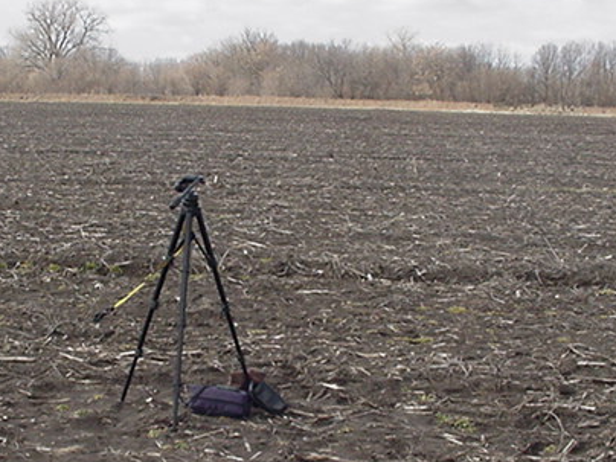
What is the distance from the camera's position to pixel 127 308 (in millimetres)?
7639

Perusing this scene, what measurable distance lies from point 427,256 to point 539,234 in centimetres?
253

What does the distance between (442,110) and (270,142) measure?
106 feet

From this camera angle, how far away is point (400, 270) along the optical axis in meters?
9.38

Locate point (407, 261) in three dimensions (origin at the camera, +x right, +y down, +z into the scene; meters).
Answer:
(1.17, 0.36, 9.86)

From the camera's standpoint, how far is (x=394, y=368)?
6.38 m

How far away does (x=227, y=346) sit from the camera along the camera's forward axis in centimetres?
672

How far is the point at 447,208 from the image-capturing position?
46.3 feet

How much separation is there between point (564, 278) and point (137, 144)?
17.3 metres

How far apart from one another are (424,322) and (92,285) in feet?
11.2

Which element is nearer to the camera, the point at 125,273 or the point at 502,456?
the point at 502,456

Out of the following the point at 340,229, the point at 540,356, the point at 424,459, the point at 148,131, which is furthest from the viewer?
the point at 148,131

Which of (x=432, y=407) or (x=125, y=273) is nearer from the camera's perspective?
(x=432, y=407)

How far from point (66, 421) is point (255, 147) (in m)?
19.9

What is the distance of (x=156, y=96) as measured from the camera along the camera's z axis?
61.8 metres

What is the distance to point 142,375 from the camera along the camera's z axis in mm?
6036

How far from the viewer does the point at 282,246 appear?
10503 mm

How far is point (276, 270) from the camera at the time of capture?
9.27 metres

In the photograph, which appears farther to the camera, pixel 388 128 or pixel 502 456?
pixel 388 128

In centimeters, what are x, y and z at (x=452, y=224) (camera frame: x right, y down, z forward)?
(213, -8, 1247)

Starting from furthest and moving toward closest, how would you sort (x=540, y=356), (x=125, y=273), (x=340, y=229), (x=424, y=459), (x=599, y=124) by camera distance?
1. (x=599, y=124)
2. (x=340, y=229)
3. (x=125, y=273)
4. (x=540, y=356)
5. (x=424, y=459)

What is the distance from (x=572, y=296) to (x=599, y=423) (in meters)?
3.24

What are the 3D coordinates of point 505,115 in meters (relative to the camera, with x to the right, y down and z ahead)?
(11.82, -6.94, 51.23)
